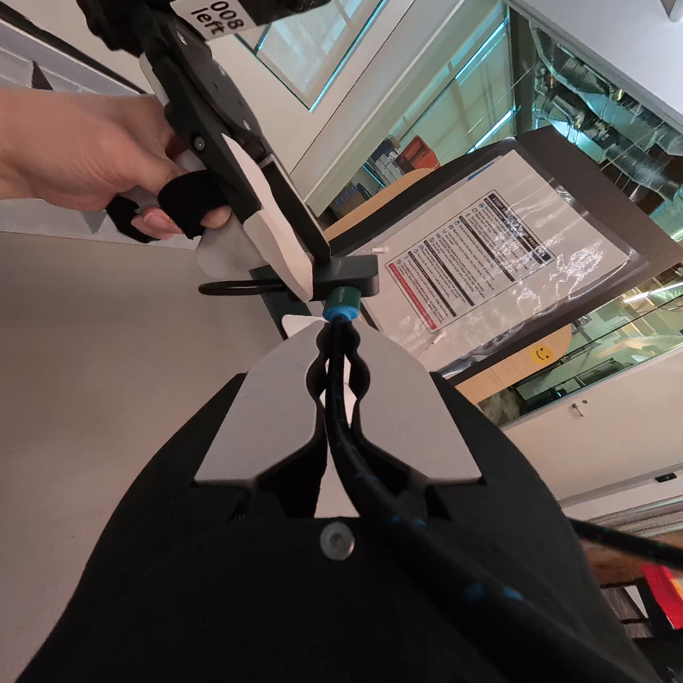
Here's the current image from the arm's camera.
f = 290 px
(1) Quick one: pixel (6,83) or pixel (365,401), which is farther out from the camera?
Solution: Pixel (6,83)
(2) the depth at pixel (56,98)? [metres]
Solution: Around 0.139 m
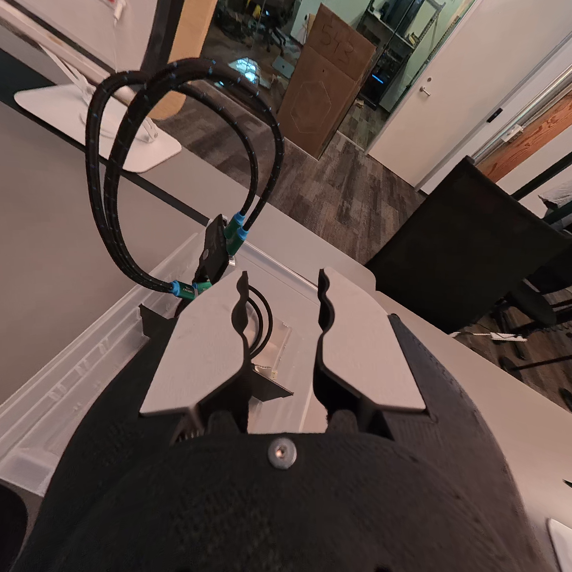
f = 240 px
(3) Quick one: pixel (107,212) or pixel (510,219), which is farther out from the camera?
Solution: Pixel (510,219)
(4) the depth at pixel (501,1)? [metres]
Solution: Around 2.320 m
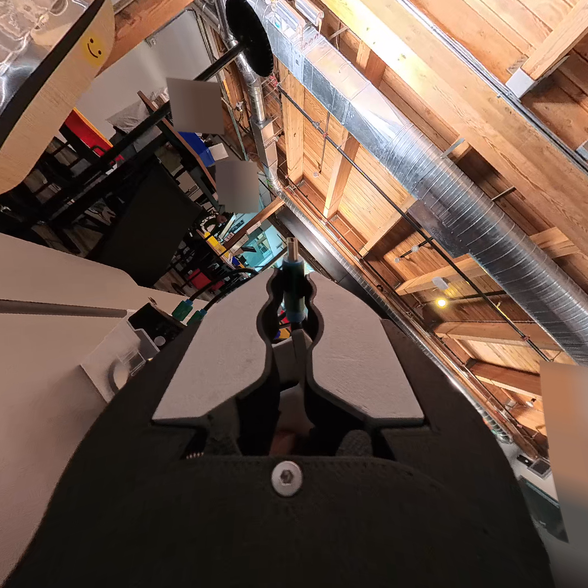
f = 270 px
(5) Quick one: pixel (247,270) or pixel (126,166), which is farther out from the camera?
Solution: Pixel (247,270)
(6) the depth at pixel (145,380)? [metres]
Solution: Around 0.073 m
